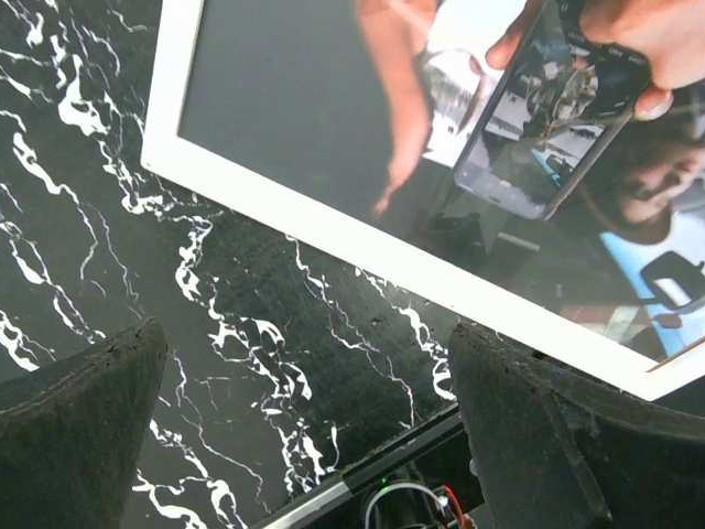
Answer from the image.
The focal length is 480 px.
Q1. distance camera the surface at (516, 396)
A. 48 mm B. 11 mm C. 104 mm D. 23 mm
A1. C.

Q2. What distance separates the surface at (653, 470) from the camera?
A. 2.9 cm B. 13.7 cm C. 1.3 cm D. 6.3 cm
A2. D.

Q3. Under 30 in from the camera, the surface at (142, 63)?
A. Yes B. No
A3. A.

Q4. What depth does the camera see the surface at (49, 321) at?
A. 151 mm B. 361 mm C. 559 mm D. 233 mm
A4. B.

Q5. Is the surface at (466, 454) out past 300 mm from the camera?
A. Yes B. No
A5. A.

